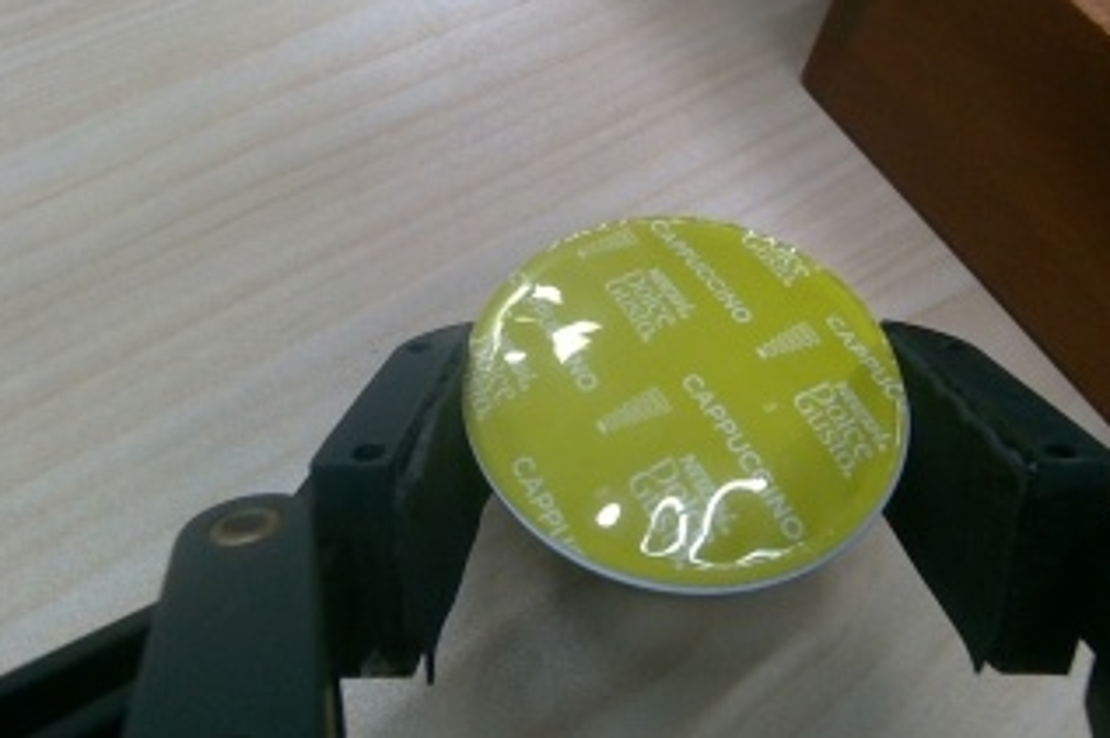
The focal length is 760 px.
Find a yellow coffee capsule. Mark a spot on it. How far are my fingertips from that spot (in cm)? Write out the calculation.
Where the fingertips would meet: at (671, 383), depth ~ 11.4 cm
Yellow coffee capsule: at (691, 414), depth ~ 8.5 cm
Forward = object depth - fingertip depth = 8.5 - 11.4 = -2.9 cm
Right of the fingertips ~ 0.0 cm
Down from the fingertips ~ 0.2 cm
Straight-line distance = sqrt(forward**2 + right**2 + down**2) = sqrt((-2.9)**2 + 0.0**2 + 0.2**2) = 2.9 cm
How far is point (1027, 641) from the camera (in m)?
0.072
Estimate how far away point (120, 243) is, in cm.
13.3
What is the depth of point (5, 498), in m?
0.115
